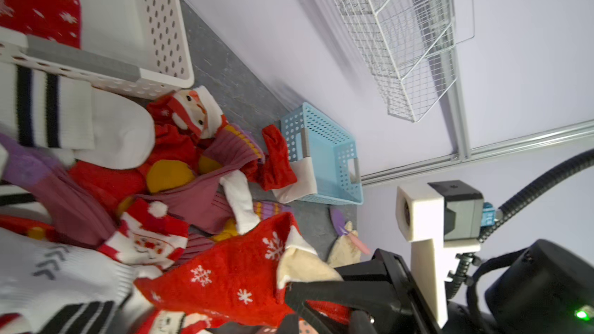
Out of the Santa sock seen at x=149, y=236 and the white basket seen at x=149, y=45, which is farther from where the gripper's fingertips are? Format: JSON
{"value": "white basket"}
Sideways direction to move the gripper toward the white snowflake seen at x=199, y=273? Format: JSON
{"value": "left"}
Would a robot that picked up the white basket seen at x=149, y=45 and carried it to the white snowflake seen at x=199, y=273 need to move it farther from the camera or closer to the camera? Format: JSON
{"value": "closer"}
To land on the white snowflake seen at x=199, y=273, should the white basket seen at x=149, y=45 move up or down on screen? Format: JSON
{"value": "down"}
